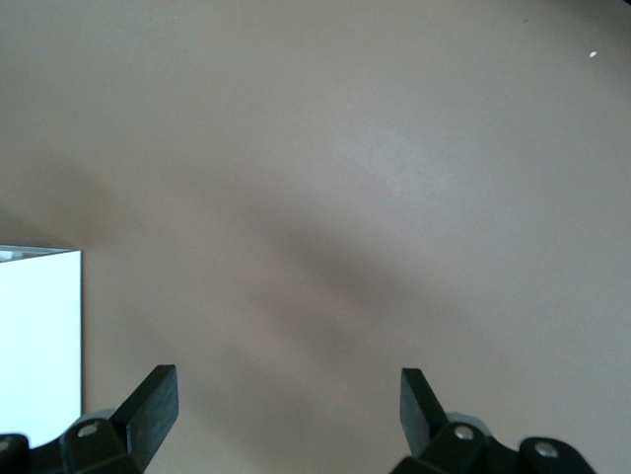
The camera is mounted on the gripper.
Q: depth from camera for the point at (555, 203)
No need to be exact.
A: 43 centimetres
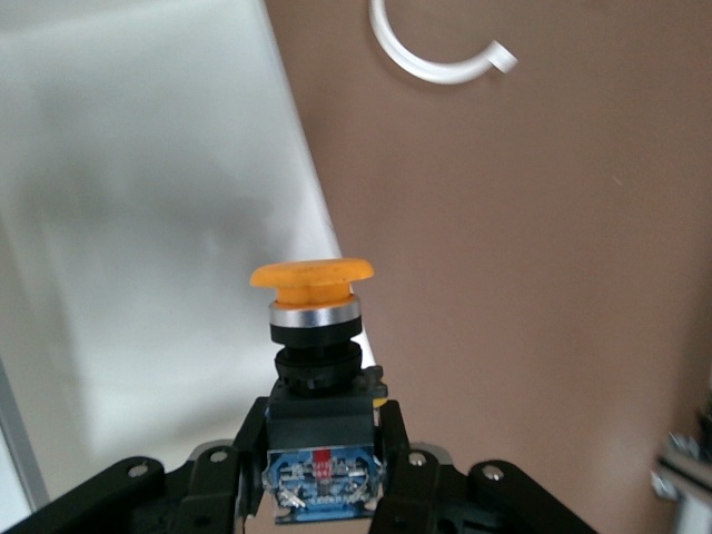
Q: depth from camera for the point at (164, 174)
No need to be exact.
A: 25 centimetres
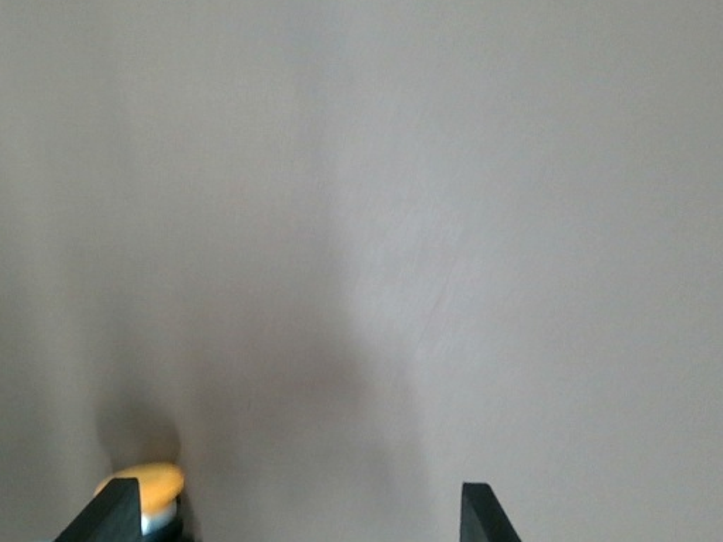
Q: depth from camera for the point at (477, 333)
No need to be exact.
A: 26 centimetres
